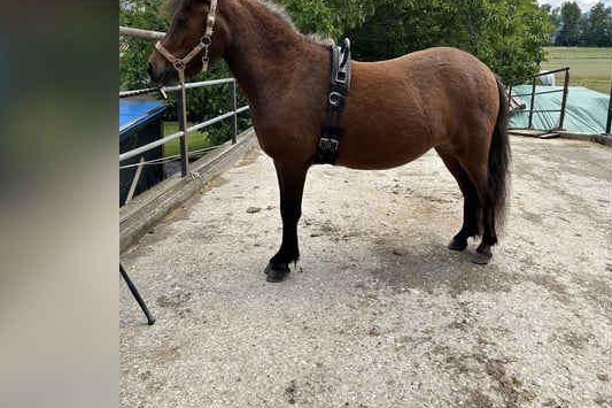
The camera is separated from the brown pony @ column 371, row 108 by 9.1 feet.
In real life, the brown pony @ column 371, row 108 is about 6.5 feet long.
